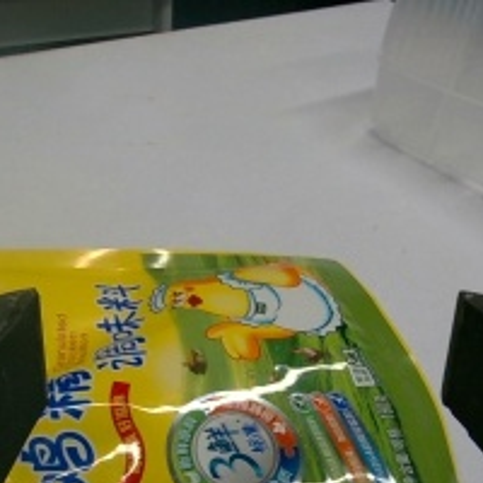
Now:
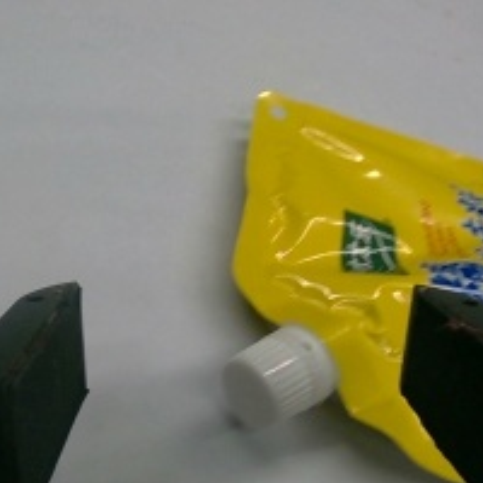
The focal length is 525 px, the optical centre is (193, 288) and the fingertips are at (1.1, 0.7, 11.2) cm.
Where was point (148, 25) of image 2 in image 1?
out of view
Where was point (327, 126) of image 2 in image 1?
out of view
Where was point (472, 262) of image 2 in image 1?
[77, 369]
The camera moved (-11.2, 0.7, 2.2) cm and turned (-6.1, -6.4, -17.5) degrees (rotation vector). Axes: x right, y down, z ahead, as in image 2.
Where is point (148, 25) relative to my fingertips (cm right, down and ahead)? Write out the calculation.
Match in image 1: out of view, so can't triangulate
Estimated depth ≈ 26.5 cm
Right of the camera = (x - centre x) × depth / focal length = (148 - 193) × 26.5 / 525 = -2.3 cm
Down from the camera = (y - centre y) × depth / focal length = (25 - 288) × 26.5 / 525 = -13.3 cm
From the fingertips = (right, down, depth) - fingertips = (-2.3, -13.3, 26.5) - (1.1, 0.7, 11.2) = (-3.4, -14.0, 15.3) cm
Is that point where the fingertips would close? no
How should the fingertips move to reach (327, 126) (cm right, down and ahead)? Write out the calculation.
Match in image 1: out of view, so can't triangulate
Estimated depth ≈ 20.8 cm
Right of the camera = (x - centre x) × depth / focal length = (327 - 193) × 20.8 / 525 = 5.3 cm
Down from the camera = (y - centre y) × depth / focal length = (126 - 288) × 20.8 / 525 = -6.4 cm
From the fingertips = (right, down, depth) - fingertips = (5.3, -6.4, 20.8) - (1.1, 0.7, 11.2) = (4.2, -7.1, 9.6) cm
Is that point where the fingertips would close? no
